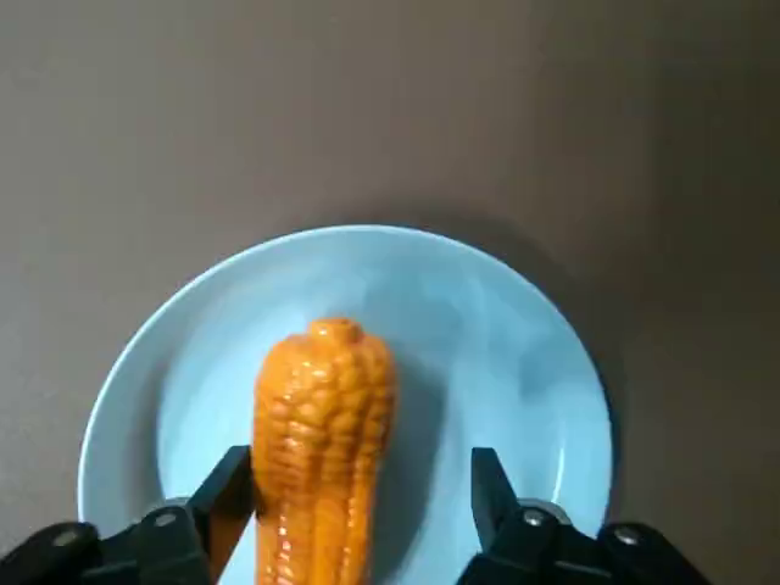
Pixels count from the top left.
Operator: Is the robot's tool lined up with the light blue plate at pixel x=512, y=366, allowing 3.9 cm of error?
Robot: No
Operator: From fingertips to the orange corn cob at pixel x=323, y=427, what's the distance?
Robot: 2.9 cm
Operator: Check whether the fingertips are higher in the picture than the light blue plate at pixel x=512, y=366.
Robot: No
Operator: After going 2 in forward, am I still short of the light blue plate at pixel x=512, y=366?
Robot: No
